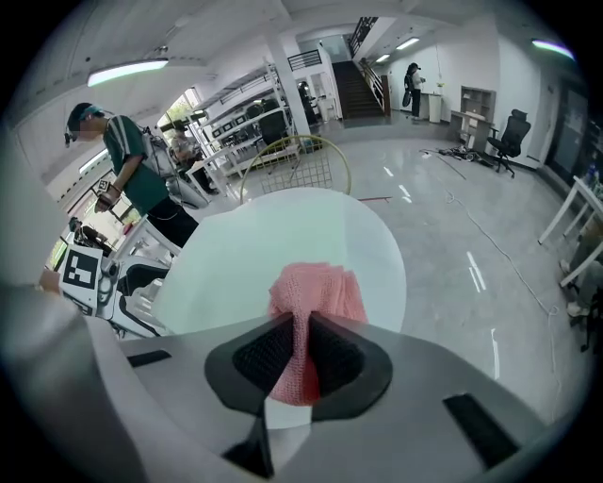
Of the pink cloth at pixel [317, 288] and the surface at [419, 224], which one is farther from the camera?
the surface at [419, 224]
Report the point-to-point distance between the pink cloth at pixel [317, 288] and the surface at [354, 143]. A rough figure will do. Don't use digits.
three hundred twenty-six centimetres
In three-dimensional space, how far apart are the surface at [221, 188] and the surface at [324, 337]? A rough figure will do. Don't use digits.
three hundred twenty centimetres
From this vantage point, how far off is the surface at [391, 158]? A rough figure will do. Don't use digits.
one hundred seventy-one centimetres
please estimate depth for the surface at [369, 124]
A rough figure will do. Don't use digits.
two hundred forty-three centimetres
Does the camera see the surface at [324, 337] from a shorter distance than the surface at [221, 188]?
yes
